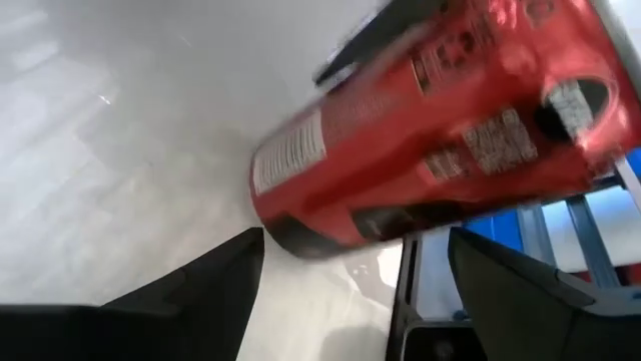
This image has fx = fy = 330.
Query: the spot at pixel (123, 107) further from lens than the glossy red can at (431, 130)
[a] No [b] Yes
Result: b
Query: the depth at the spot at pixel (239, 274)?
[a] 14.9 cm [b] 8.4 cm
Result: b
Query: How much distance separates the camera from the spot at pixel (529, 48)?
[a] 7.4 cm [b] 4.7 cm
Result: a
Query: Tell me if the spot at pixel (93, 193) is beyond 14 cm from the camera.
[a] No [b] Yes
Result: a
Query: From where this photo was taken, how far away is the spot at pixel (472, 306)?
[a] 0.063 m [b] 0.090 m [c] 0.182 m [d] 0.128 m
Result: b
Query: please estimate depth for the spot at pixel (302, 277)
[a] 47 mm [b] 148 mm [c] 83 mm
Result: b
